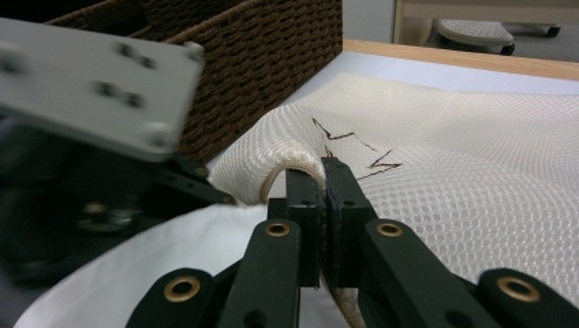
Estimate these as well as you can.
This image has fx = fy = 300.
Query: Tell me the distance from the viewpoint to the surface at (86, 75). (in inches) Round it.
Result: around 4 in
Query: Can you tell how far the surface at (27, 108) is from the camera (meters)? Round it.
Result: around 0.08 m
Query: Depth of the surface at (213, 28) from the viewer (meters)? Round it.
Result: around 0.26 m
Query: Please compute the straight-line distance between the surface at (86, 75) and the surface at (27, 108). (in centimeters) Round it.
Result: around 2 cm
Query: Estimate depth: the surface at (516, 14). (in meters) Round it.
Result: around 1.11 m
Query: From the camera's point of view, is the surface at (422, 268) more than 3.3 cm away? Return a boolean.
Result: true
